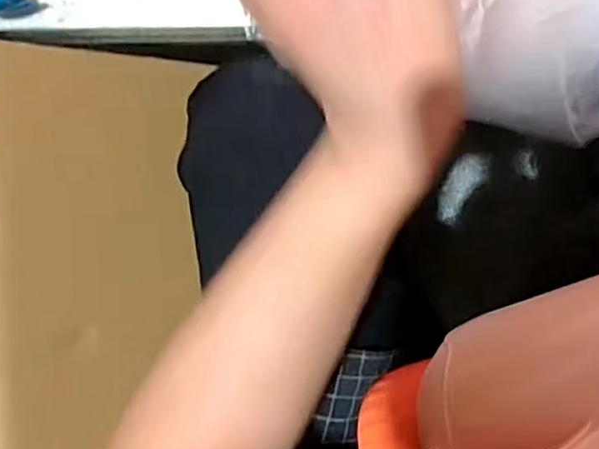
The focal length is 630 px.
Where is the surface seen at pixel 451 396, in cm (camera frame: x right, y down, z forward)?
(8.7, 9.7, 35.1)

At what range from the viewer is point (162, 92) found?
0.57m

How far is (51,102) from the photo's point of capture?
521mm

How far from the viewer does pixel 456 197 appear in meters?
1.04

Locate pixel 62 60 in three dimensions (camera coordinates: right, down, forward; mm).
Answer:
(-167, -124, 524)

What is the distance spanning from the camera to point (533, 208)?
101.3cm

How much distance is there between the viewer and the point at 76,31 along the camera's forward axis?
0.52 m

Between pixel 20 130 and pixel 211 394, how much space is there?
290mm

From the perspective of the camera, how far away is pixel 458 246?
3.452 feet

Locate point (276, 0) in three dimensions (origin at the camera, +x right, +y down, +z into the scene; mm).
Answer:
(-6, -74, 212)

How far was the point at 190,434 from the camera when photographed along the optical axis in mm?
306

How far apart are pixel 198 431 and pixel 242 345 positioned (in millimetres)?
42

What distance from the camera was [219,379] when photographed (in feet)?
0.99

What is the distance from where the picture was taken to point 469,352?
13.92 inches
